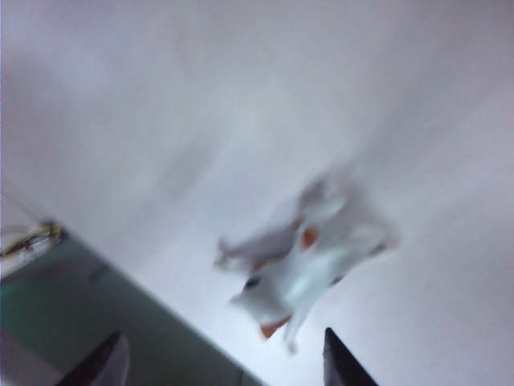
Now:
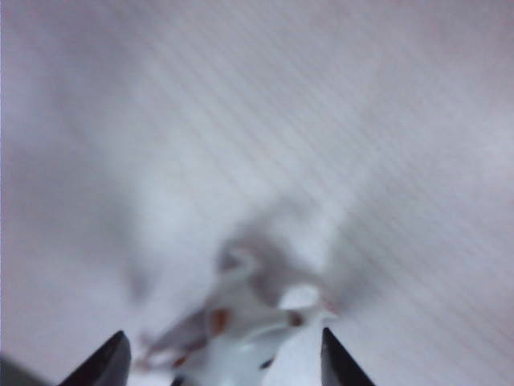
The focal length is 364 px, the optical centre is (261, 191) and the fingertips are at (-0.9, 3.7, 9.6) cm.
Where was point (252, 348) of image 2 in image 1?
[331, 264]
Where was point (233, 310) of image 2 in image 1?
[321, 231]
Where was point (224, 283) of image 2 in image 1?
[312, 209]
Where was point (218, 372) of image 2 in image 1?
[296, 277]
